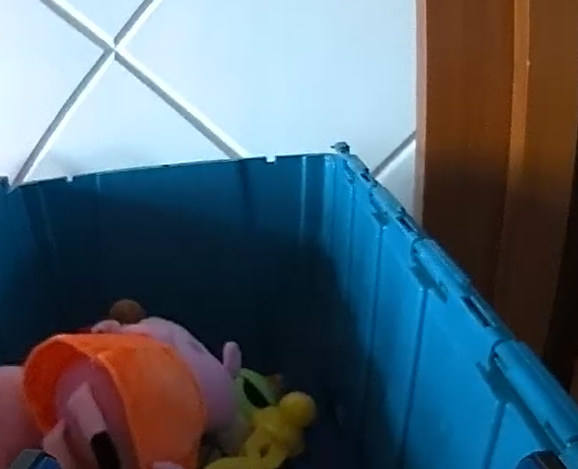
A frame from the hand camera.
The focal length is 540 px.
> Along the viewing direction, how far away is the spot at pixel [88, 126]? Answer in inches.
30.9 in
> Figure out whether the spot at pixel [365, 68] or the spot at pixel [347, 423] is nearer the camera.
the spot at pixel [347, 423]
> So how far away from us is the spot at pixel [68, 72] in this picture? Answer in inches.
29.7 in
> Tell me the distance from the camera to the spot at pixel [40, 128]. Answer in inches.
30.8 in
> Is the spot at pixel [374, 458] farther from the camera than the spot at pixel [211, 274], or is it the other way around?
the spot at pixel [211, 274]
